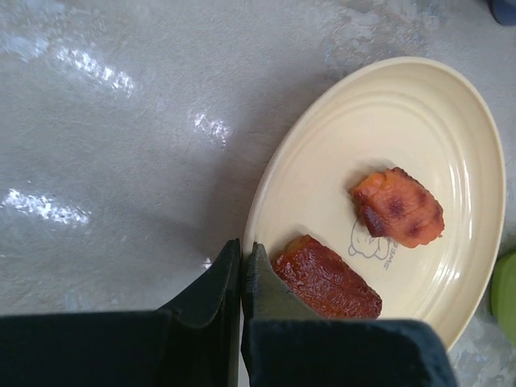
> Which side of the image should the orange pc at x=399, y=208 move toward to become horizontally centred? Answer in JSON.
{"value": "left"}
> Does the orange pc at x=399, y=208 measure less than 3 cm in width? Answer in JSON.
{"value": false}
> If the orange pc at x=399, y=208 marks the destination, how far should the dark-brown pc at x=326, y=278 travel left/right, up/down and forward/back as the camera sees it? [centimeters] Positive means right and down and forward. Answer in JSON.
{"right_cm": 4.4, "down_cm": -3.5, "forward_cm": 1.6}
